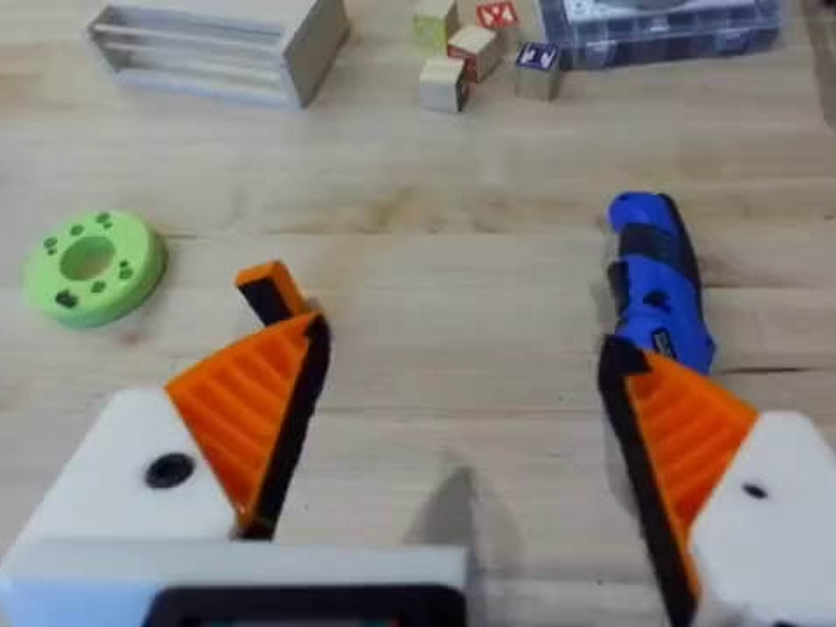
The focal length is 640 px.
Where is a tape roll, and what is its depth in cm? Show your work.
Position in the image: (96, 260)
Opposite edges: (48, 314), (141, 221)
Apparent size = sqrt((141 - 48)^2 + (314 - 221)^2) = 132 px
True size: about 8.5 cm
Depth = focal length * true size / apparent size = 640 * 8.5 / 132 = 41.2 cm
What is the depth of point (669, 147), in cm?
47.5
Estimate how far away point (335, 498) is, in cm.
36.1
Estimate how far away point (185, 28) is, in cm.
52.3
